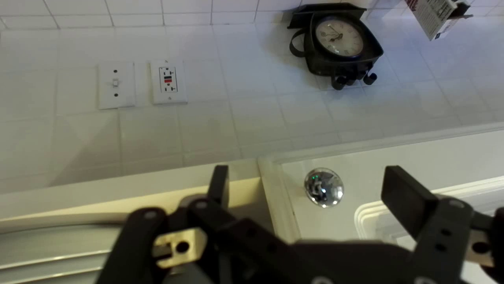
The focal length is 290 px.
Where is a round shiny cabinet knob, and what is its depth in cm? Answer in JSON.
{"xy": [324, 187], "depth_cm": 21.3}
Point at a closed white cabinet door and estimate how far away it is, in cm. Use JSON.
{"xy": [354, 169], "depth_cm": 24.1}
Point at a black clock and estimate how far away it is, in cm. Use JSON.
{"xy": [339, 39], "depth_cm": 69.9}
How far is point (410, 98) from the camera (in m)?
0.71
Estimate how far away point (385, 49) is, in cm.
78.1
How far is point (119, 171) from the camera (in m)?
0.51
